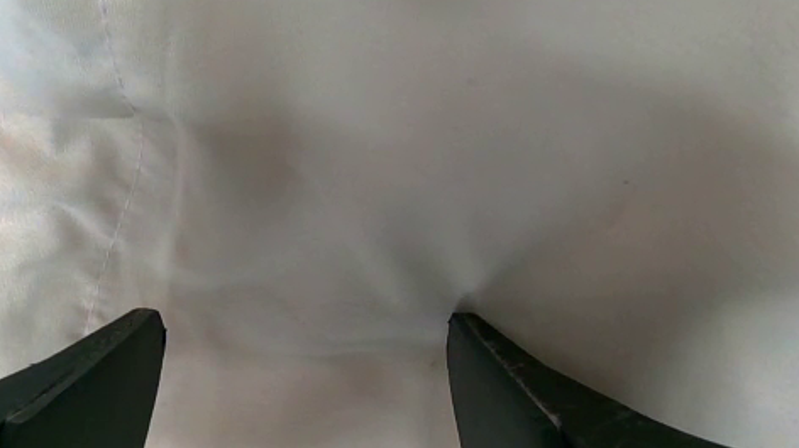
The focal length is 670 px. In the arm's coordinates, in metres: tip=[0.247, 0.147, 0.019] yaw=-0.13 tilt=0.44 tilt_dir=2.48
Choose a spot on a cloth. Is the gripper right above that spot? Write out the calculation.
Cloth: at (325, 93)
Going straight down, the gripper lands at: (309, 313)
Error right in the image ≈ 0.001 m
Error up in the image ≈ 0.052 m
Image right, in the arm's axes = (cos(yaw), sin(yaw)) = (cos(-0.13), sin(-0.13)) = (0.992, -0.130)
Image up, in the arm's axes = (-sin(yaw), cos(yaw)) = (0.130, 0.992)
Move = error right × image right + error up × image up = 0.001 × (0.992, -0.130) + 0.052 × (0.130, 0.992) = (0.008, 0.051) m
New position = tip + move = (0.247, 0.147) + (0.008, 0.051) = (0.255, 0.198) m
Length of the move = √(0.008² + 0.051²) = 0.052 m
Lined up (within 0.02 m)? 0.052 ≥ 0.02, so no
